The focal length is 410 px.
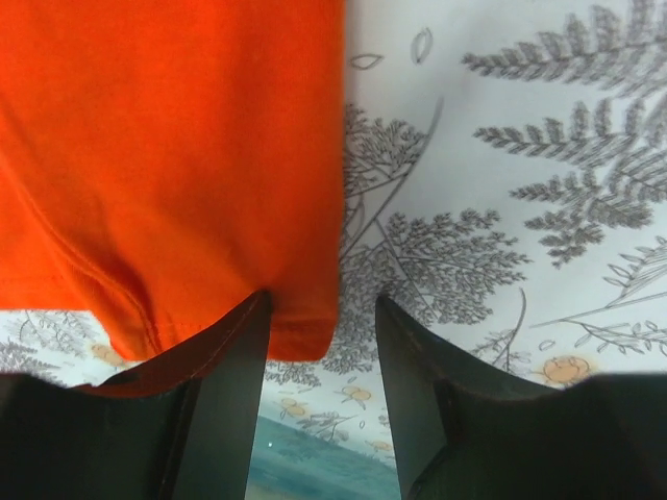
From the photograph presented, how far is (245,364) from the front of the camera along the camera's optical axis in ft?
0.358

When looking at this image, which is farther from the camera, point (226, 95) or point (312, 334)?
point (312, 334)

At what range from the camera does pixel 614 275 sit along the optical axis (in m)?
0.122

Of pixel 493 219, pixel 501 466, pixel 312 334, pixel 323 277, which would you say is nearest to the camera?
pixel 501 466

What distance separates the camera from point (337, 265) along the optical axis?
0.446ft

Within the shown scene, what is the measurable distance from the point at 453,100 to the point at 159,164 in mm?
78

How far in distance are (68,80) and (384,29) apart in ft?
0.250

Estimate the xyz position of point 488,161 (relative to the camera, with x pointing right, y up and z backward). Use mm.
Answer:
(41, 23, -102)

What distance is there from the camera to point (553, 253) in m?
0.120

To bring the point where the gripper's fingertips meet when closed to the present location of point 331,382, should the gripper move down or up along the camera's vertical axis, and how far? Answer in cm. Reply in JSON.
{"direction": "down", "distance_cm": 4.5}

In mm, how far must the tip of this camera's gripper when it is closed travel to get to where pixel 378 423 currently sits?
112

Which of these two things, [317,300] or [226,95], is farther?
[317,300]

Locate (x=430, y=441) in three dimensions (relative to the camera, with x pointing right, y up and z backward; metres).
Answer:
(0.019, -0.034, -0.073)

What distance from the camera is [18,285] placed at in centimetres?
16.7

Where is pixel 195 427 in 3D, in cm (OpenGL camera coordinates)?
(-2.2, -2.9, -6.9)

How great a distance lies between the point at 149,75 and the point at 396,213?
0.073m

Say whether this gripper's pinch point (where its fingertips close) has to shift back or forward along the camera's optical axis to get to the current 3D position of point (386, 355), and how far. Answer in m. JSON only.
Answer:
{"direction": "back", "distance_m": 0.025}

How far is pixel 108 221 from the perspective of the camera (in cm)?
12.9

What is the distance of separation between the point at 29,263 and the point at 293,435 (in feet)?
0.588

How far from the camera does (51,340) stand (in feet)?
0.716

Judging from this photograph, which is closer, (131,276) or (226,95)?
(226,95)

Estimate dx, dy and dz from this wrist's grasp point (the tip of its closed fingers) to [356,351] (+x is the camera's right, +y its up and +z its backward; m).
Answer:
(0.015, -0.024, -0.027)

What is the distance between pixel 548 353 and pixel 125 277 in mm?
159

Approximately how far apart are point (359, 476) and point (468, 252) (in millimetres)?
235

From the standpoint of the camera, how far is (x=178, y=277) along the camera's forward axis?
0.144m

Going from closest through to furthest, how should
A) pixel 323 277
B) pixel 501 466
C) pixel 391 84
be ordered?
pixel 501 466
pixel 391 84
pixel 323 277

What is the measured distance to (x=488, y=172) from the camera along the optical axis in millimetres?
104
